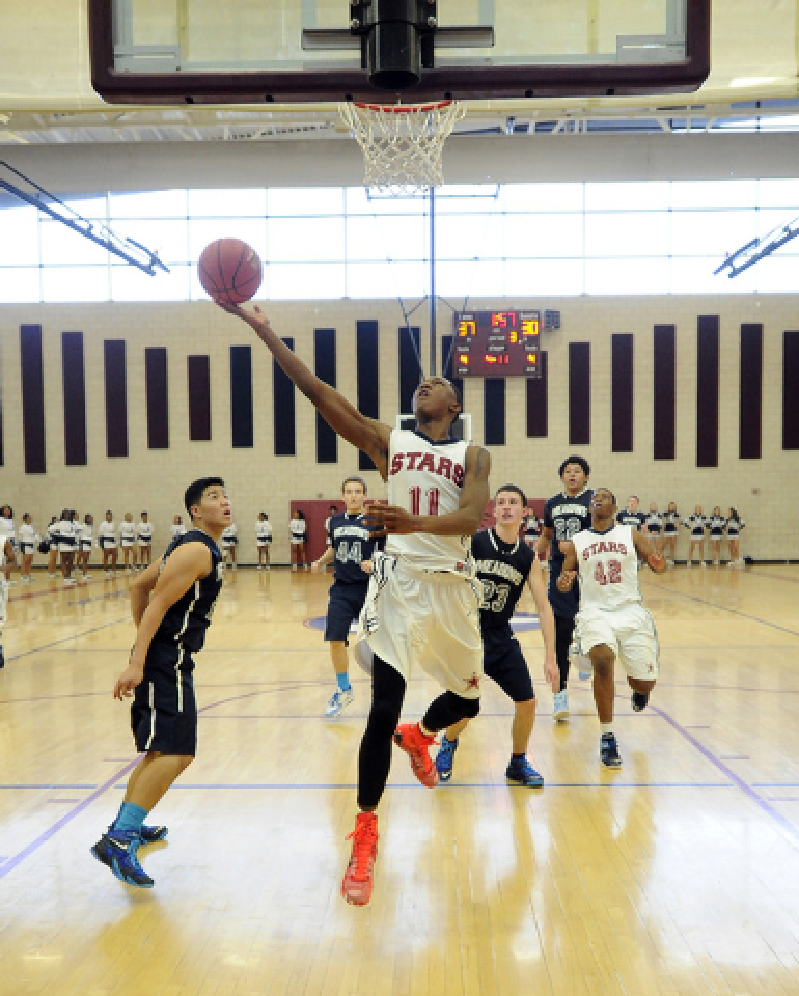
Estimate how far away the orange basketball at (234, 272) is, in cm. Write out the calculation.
Opposite edges: (230, 237), (230, 305)
Physical span ≈ 30.2 cm
Span in the image = 305 - 237 = 68 px
Focal length ≈ 890 px
Distance from the camera = focal length · physical span / span in the image = 890 · 30.2 / 68 = 395.3 cm
